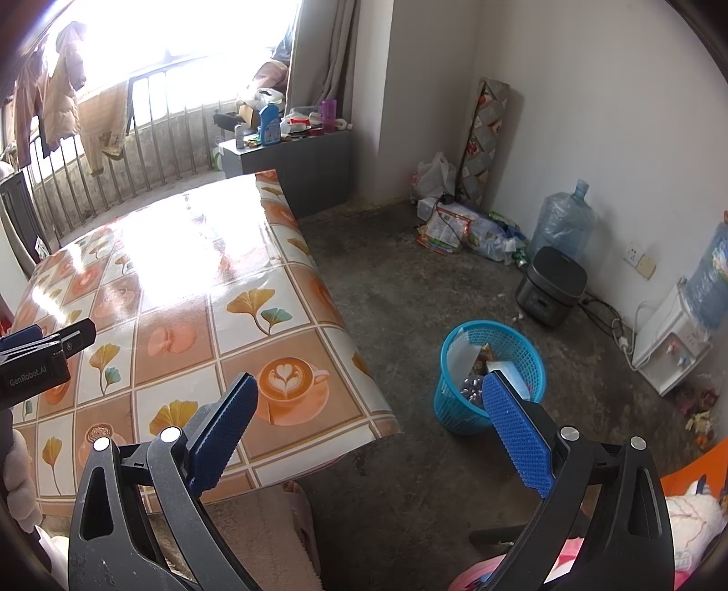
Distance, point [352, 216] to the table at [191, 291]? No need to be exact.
115 centimeters

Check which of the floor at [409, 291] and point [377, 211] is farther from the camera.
point [377, 211]

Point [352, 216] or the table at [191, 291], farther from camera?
point [352, 216]

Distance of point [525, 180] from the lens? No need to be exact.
121 centimeters

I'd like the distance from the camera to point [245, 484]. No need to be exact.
15 centimeters

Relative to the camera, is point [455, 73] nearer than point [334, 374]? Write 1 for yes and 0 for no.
0

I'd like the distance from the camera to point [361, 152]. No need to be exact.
130 centimeters

